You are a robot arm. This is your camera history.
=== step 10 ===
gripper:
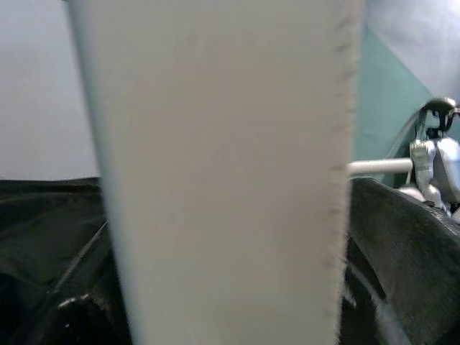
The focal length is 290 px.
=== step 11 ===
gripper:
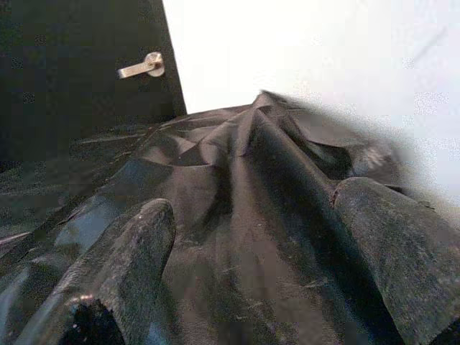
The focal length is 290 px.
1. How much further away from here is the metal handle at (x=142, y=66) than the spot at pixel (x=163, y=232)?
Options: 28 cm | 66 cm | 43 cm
66 cm
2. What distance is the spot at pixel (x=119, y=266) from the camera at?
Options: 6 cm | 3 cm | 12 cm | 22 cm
6 cm
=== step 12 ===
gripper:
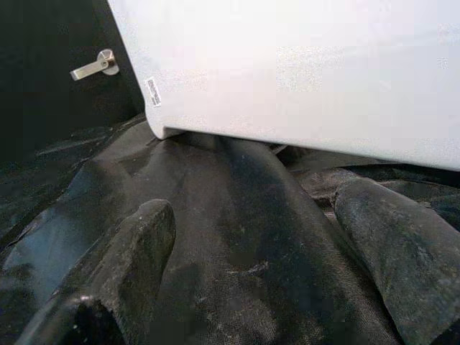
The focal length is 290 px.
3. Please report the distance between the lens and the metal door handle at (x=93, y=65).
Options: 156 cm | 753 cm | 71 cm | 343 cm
71 cm
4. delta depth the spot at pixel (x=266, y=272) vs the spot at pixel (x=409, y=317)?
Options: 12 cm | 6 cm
6 cm
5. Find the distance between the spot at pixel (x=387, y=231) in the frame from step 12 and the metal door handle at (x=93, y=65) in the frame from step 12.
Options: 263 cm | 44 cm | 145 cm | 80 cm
80 cm
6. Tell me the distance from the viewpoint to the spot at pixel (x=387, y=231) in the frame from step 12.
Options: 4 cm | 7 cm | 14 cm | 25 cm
7 cm
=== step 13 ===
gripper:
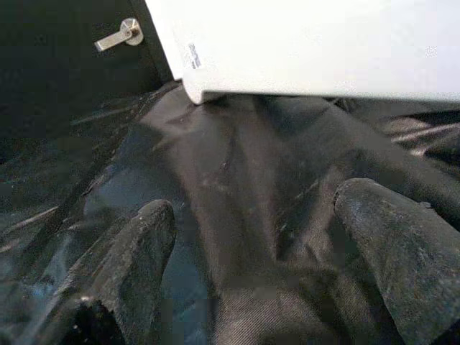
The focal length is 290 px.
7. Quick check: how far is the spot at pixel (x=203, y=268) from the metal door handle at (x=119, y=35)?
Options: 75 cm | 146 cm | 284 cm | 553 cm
75 cm
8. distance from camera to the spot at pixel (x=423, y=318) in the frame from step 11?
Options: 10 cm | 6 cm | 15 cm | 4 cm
6 cm
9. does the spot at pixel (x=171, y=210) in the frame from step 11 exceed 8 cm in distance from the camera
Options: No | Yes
Yes
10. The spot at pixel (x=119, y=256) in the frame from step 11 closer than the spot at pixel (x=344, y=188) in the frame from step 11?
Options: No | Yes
Yes
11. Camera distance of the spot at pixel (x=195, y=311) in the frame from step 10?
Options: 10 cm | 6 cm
6 cm
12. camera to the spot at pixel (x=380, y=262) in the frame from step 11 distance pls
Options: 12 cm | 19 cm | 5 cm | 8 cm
8 cm
